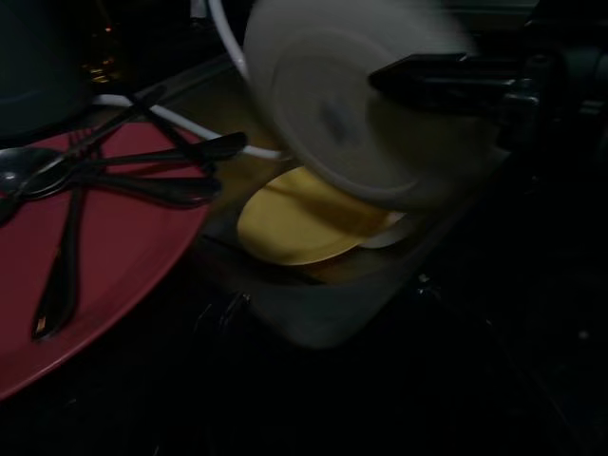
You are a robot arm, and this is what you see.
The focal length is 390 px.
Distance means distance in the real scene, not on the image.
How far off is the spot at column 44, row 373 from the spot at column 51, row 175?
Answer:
roughly 16.2 cm
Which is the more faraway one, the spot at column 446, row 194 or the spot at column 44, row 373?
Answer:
My answer is the spot at column 446, row 194.
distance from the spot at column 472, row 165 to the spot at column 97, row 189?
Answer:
Straight line: 21.6 cm.
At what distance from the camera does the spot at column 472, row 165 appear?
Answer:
Roughly 21.0 cm.
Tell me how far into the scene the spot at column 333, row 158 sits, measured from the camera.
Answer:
The camera is 27.8 cm from the spot at column 333, row 158.
